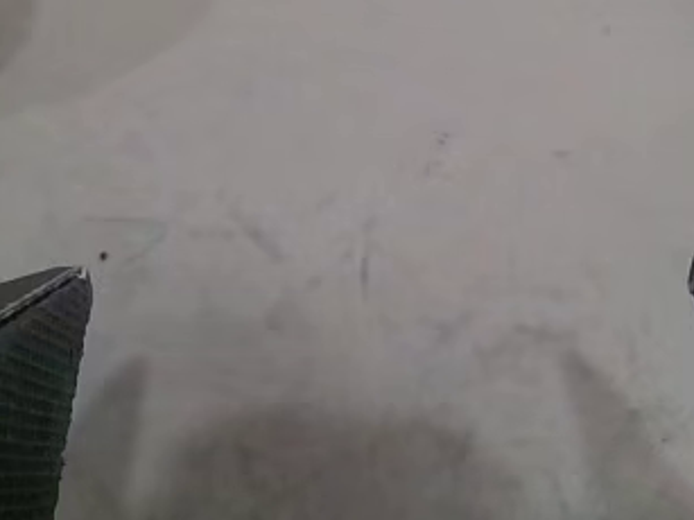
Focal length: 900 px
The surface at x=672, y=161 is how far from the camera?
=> Roughly 19.6 cm from the viewpoint.
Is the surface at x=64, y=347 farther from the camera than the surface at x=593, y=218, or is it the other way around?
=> I'd go with the surface at x=593, y=218.
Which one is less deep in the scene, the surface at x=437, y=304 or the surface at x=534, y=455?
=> I'd say the surface at x=534, y=455.
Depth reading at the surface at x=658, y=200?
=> The camera is 18.7 cm from the surface at x=658, y=200.
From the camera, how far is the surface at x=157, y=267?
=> Looks like 17.3 cm.
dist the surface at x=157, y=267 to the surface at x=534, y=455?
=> 7.9 cm
